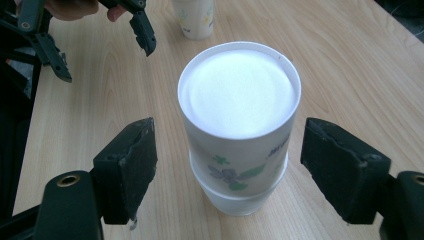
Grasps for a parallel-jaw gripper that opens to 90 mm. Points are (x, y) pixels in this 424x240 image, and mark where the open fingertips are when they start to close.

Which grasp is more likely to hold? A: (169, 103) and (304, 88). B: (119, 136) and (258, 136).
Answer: A

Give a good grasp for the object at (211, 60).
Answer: [[171, 129], [309, 125]]

